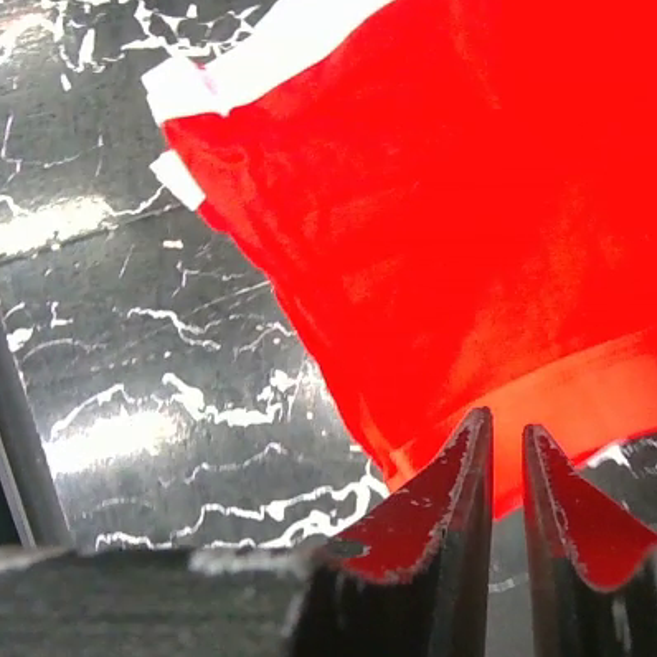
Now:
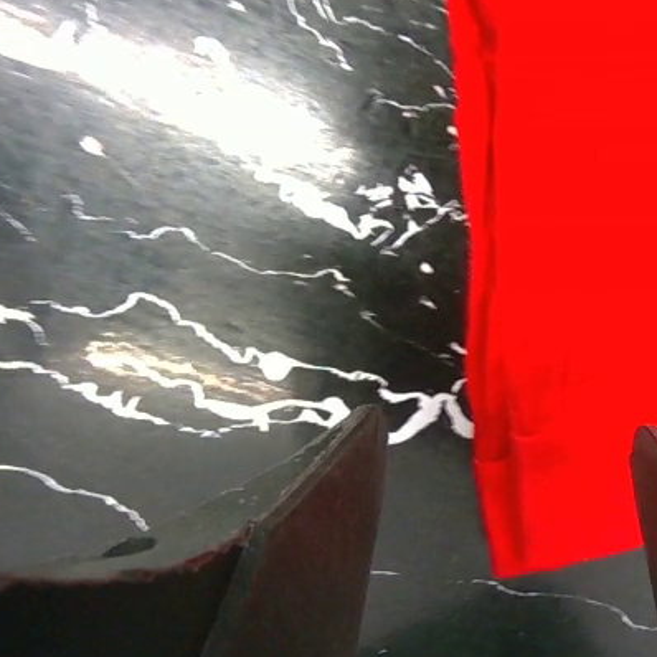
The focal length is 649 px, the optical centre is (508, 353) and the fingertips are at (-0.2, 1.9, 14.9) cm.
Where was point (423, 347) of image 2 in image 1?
[338, 458]
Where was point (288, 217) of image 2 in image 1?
[237, 431]
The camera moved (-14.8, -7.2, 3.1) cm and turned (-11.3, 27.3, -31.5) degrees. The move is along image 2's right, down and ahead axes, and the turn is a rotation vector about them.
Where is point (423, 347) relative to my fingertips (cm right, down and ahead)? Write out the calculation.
Same point in image 1: (338, 458)
Lens distortion: small
With the camera's turn undone = (338, 458) rotated by (11.3, -27.3, 31.5) degrees = (-63, 106)
Shift in x = -63 - 423 = -486 px
Pixels from centre = -63 - 508 = -571 px
Depth = (focal length × move right - pixels from centre × move ahead) / shift = (649 × (-14.8) - (-571) × 3.1) / (-486) = (-9605.2 - (-1770.1)) / (-486) = -7835.1 / (-486) = 16.1 cm
Right of the camera = (x - centre x) × depth / focal length = (423 - 508) × 16.1 / 649 = -2.1 cm
Down from the camera = (y - centre y) × depth / focal length = (347 - 353) × 16.1 / 649 = -0.1 cm
From the fingertips = (right, down, depth) - fingertips = (-2.1, -0.1, 16.1) - (-0.2, 1.9, 14.9) = (-1.9, -2.0, 1.2) cm
Between the fingers? no
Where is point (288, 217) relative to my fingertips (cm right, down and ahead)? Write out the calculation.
Same point in image 1: (237, 431)
Lens distortion: small
With the camera's turn undone = (237, 431) rotated by (11.3, -27.3, 31.5) degrees = (-219, -24)
Shift in x = -219 - 288 = -507 px
Pixels from centre = -219 - 508 = -727 px
Depth = (focal length × move right - pixels from centre × move ahead) / shift = (649 × (-14.8) - (-727) × 3.1) / (-507) = (-9605.2 - (-2253.7)) / (-507) = -7351.5 / (-507) = 14.5 cm
Right of the camera = (x - centre x) × depth / focal length = (288 - 508) × 14.5 / 649 = -4.9 cm
Down from the camera = (y - centre y) × depth / focal length = (217 - 353) × 14.5 / 649 = -3.0 cm
From the fingertips = (right, down, depth) - fingertips = (-4.9, -3.0, 14.5) - (-0.2, 1.9, 14.9) = (-4.7, -4.9, -0.4) cm
Between the fingers? no
